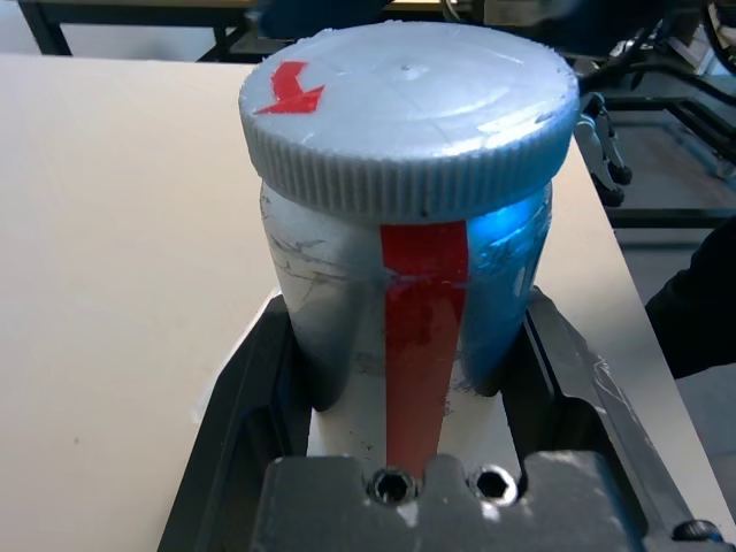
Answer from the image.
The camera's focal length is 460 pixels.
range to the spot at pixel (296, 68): 3 inches
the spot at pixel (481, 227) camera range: 3 inches
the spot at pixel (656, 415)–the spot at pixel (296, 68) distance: 10 inches
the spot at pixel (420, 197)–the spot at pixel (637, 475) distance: 2 inches
